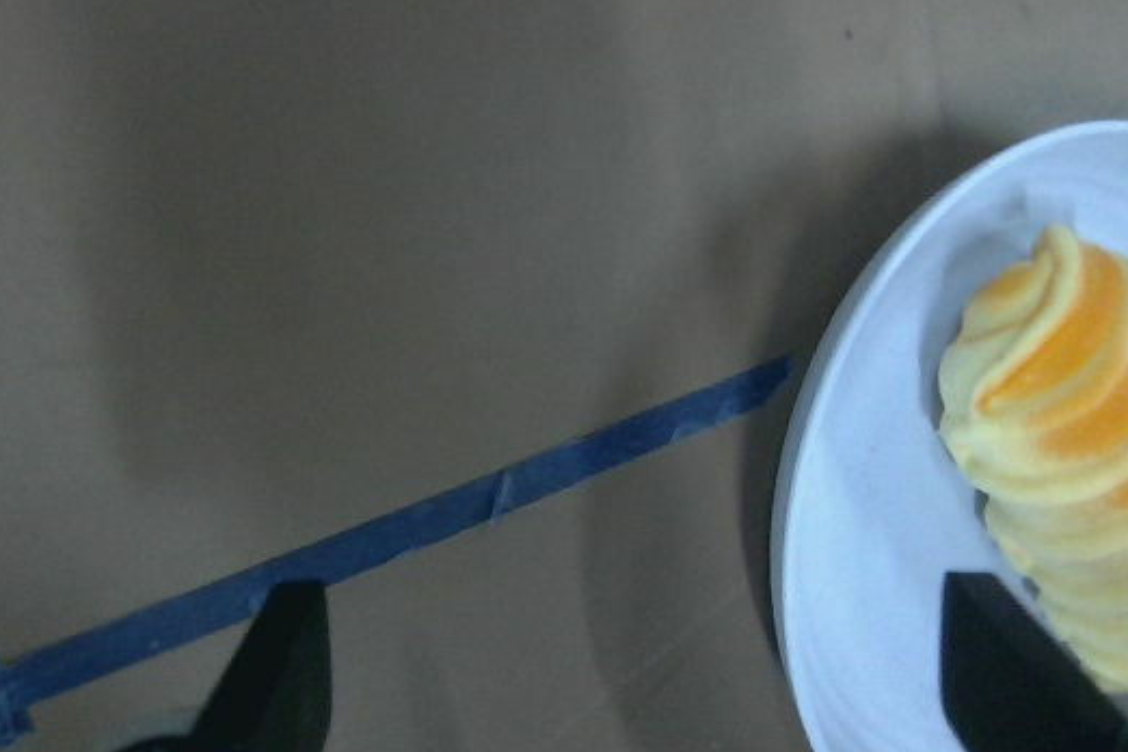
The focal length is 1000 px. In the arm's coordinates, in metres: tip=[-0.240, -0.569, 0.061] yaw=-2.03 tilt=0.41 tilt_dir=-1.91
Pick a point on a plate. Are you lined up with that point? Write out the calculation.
Plate: pixel (876, 508)
Where the gripper would land: (492, 490)
Gap right in the picture ≈ 0.104 m
Gap up in the picture ≈ -0.019 m
Picture right, in the arm's axes = (cos(yaw), sin(yaw)) = (cos(-2.03), sin(-2.03)) = (-0.443, -0.896)
Picture up, in the arm's axes = (-sin(yaw), cos(yaw)) = (0.896, -0.443)
Move = gap right * picture right + gap up * picture up = 0.104 * (-0.443, -0.896) + (-0.019) * (0.896, -0.443) = (-0.063, -0.085) m
Goal = tip + move = (-0.240, -0.569) + (-0.063, -0.085) = (-0.303, -0.654) m
Distance to move = sqrt((-0.063)^2 + (-0.085)^2) = 0.106 m
Lined up (within 0.02 m)? 0.106 >= 0.02, so no
